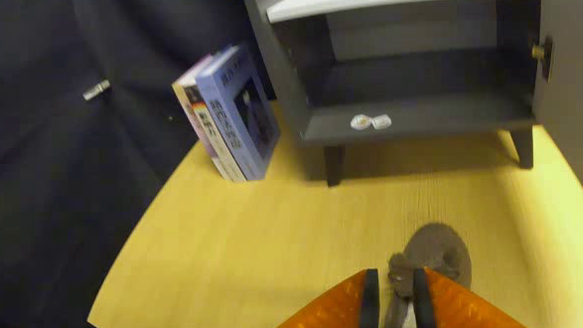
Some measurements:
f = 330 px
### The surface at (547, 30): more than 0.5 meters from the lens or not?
No

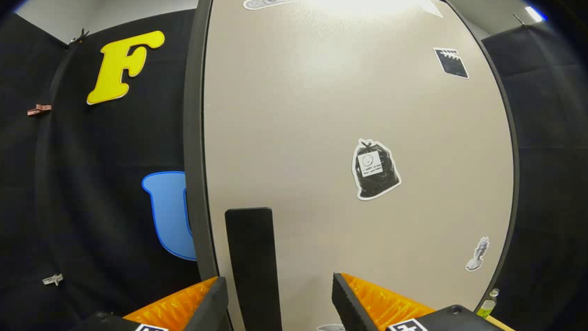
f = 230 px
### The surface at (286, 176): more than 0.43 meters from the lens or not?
No

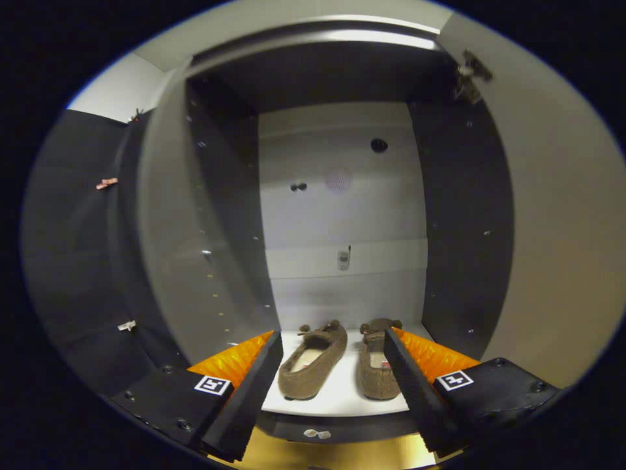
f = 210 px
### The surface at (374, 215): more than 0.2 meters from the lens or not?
Yes

